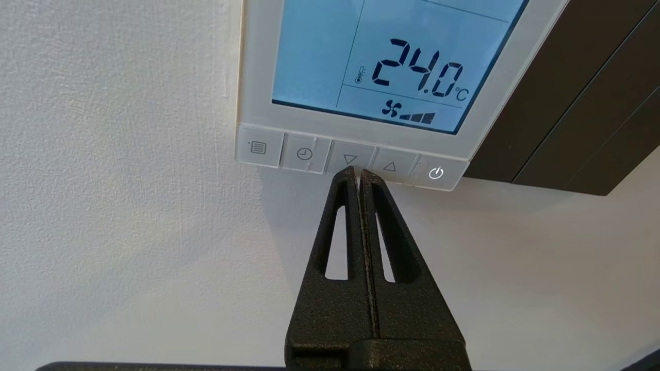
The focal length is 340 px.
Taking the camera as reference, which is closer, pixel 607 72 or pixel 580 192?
pixel 607 72

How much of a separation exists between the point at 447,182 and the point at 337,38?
2.57 inches

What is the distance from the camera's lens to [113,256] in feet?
0.53

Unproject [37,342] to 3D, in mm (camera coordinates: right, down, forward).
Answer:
(-177, 92, 200)

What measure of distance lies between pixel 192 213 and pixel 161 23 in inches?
3.11

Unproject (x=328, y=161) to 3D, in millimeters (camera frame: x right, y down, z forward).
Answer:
(-1, -10, 114)

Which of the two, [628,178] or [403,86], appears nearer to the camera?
[403,86]

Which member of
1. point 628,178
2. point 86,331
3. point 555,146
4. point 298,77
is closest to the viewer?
point 298,77

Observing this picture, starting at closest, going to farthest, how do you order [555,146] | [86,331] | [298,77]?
[298,77] → [555,146] → [86,331]

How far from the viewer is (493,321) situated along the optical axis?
23.3cm

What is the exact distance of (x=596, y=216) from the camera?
0.17 meters

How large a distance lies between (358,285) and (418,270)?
0.054 ft

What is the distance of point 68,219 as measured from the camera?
145 millimetres

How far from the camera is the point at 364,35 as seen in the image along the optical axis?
91 mm

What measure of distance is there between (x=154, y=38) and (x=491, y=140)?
11.8 centimetres

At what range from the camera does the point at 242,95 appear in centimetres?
9.9

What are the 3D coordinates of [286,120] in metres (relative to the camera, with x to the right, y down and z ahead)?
(-0.014, -0.022, 0.104)

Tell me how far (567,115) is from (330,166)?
8.7 cm

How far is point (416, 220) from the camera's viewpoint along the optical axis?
163 millimetres

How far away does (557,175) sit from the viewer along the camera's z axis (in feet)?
0.46

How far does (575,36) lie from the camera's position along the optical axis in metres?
0.10

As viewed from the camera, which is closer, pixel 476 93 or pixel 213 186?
pixel 476 93

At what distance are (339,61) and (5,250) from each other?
174 mm
